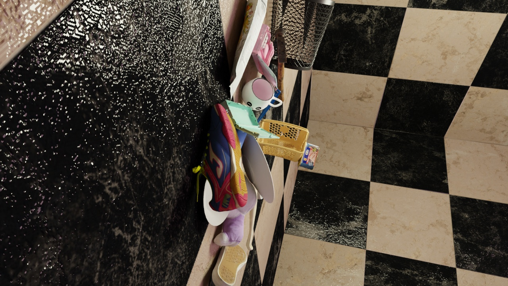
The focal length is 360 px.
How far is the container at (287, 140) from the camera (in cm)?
139.3
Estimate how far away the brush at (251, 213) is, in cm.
120.8
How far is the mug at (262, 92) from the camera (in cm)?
107.2
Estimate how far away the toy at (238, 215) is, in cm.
105.8
